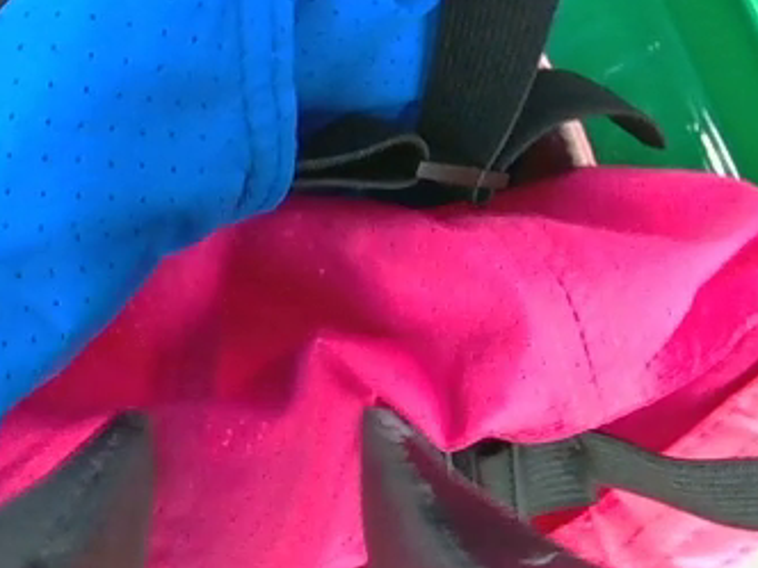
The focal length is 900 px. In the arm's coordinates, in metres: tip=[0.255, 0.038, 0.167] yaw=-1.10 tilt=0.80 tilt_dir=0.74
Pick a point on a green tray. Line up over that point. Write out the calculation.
Green tray: at (683, 12)
Where the gripper would land: (252, 430)
Gap right in the image ≈ 0.084 m
Gap up in the image ≈ 0.090 m
Image right, in the arm's axes = (cos(yaw), sin(yaw)) = (cos(-1.10), sin(-1.10)) = (0.454, -0.891)
Image up, in the arm's axes = (-sin(yaw), cos(yaw)) = (0.891, 0.454)
Move = gap right × image right + gap up × image up = 0.084 × (0.454, -0.891) + 0.090 × (0.891, 0.454) = (0.118, -0.034) m
New position = tip + move = (0.255, 0.038) + (0.118, -0.034) = (0.373, 0.004) m
Distance to move = √(0.118² + (-0.034)²) = 0.123 m
Lined up to begin with (within 0.02 m)? 0.123 ≥ 0.02, so no
